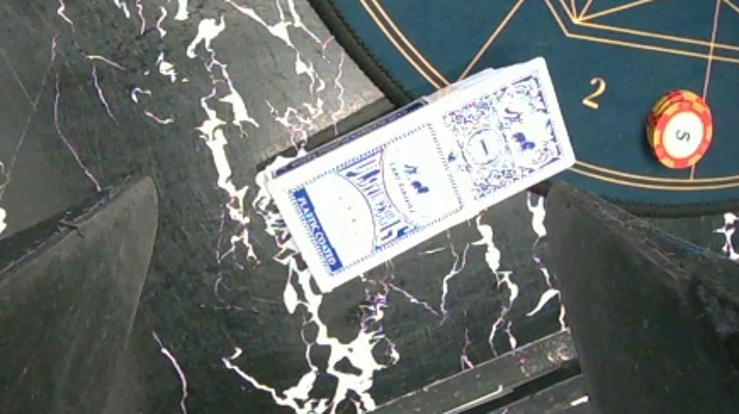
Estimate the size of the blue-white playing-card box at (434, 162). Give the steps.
Real size ≈ 14.9 cm
Endpoints: (290, 234), (556, 102)
Size in the image = √((556 − 290)² + (234 − 102)²) = 297 px
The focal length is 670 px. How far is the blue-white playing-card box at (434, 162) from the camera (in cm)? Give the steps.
Depth = focal length × real size / size in the image = 670 × 14.9 / 297 = 33.6 cm
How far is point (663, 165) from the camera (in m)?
0.39
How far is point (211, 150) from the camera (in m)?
0.33
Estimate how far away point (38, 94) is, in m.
0.30
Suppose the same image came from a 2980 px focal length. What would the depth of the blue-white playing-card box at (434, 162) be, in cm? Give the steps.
Depth = focal length × real size / size in the image = 2980 × 14.9 / 297 = 149.5 cm
